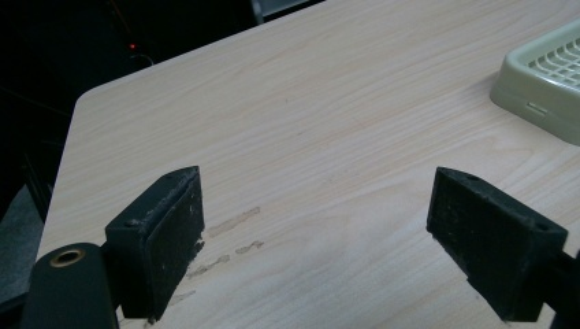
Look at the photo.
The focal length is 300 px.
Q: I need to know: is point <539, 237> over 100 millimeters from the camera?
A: no
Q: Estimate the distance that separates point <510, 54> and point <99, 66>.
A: about 1219 millimeters
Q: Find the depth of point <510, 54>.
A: about 218 millimeters
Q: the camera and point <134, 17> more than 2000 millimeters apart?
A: no
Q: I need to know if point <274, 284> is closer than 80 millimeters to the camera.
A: no
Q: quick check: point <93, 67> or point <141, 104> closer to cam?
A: point <141, 104>
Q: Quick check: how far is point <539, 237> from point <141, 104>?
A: about 371 millimeters
